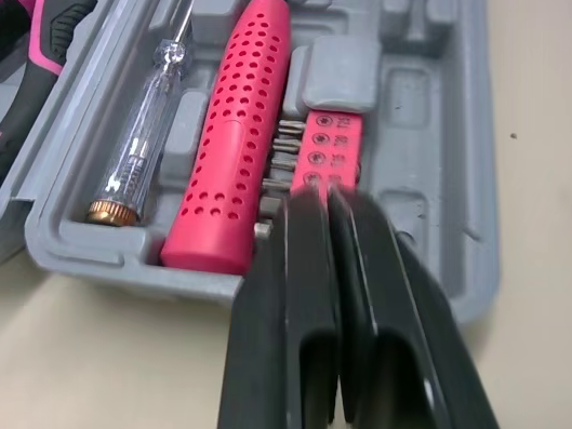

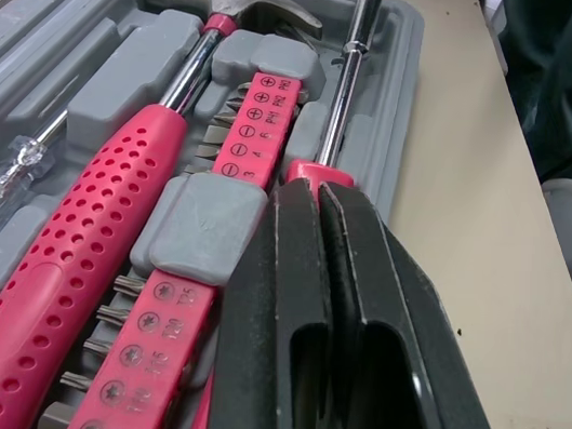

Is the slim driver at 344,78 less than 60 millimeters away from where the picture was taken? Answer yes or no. no
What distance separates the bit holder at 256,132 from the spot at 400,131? around 42 millimeters
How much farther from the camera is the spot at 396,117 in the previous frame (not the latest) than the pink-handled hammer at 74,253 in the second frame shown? 39 millimeters
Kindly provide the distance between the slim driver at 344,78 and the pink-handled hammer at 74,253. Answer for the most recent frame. around 94 millimeters
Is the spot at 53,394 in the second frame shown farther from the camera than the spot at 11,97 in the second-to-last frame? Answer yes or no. no
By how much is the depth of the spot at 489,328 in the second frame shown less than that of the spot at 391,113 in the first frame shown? 30 millimeters
